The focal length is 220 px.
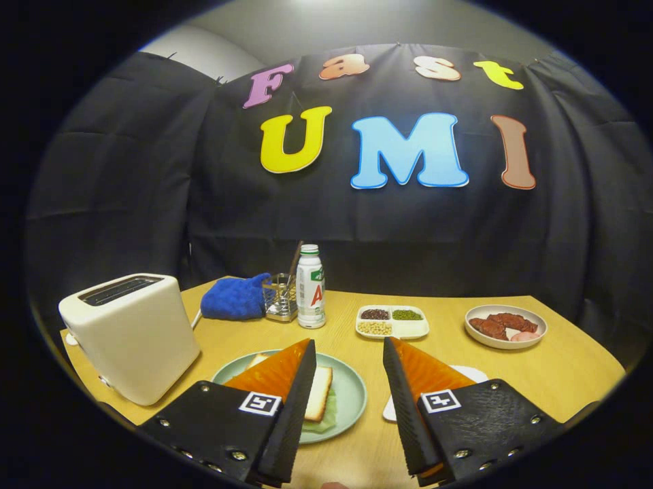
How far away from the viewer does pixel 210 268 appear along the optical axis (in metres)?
0.989

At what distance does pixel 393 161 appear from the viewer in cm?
61.6

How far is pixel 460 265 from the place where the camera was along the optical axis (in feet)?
1.882

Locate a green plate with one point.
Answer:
(352,394)

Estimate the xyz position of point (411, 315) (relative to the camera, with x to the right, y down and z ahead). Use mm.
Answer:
(200, 196, 481)

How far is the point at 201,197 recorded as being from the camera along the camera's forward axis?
0.982 metres

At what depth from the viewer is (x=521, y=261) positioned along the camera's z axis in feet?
1.634

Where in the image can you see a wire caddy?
[280,299]

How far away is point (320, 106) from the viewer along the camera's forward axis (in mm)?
724

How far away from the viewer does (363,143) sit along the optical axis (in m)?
0.653

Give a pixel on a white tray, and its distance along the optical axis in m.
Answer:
(474, 372), 0.228 m

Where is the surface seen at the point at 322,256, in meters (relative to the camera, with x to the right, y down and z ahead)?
(-0.013, 0.045, 0.733)

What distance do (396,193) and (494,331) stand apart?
50.0cm

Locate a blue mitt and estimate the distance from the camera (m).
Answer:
(236, 297), 0.517 m

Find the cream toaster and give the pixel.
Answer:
[130, 337]

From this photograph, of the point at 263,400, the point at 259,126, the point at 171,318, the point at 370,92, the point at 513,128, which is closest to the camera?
the point at 263,400

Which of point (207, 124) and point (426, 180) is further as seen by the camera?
point (207, 124)

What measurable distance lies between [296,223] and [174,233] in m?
0.734

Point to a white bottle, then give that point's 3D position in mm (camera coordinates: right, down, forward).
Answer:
[311, 285], at (-33, 99, 462)

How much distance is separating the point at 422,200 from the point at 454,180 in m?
0.121

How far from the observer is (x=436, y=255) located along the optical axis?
23.49 inches

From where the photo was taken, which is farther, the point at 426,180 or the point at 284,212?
the point at 284,212

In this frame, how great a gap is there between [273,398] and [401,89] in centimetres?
93.0
